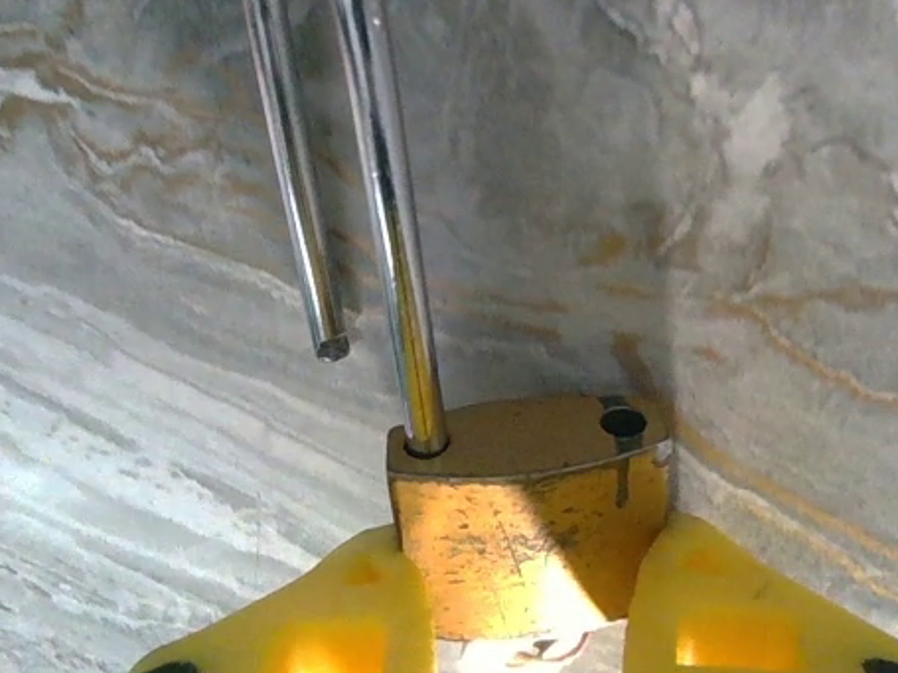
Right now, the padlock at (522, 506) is 0.02 meters from the gripper tips.
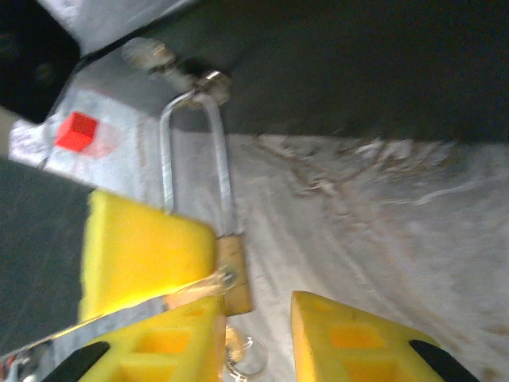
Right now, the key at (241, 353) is 0.06 meters from the gripper tips.
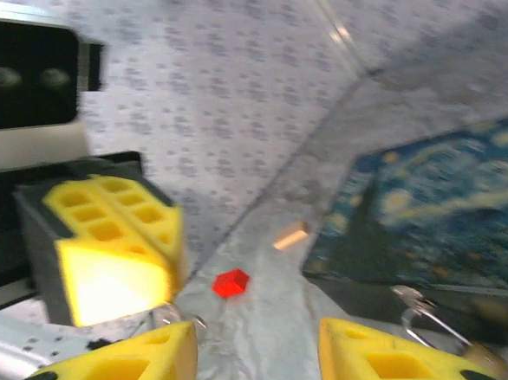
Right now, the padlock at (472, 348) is 0.24 meters from the gripper tips.
